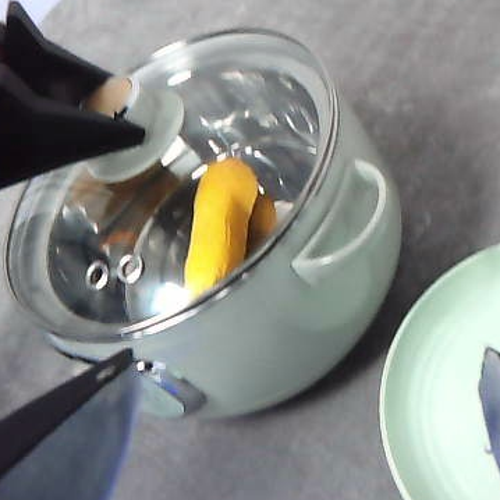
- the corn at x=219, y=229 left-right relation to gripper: Left.
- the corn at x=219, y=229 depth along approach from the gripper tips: 28.4 cm.
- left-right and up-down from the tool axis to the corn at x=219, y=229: Left by 6.1 cm, down by 7.2 cm.
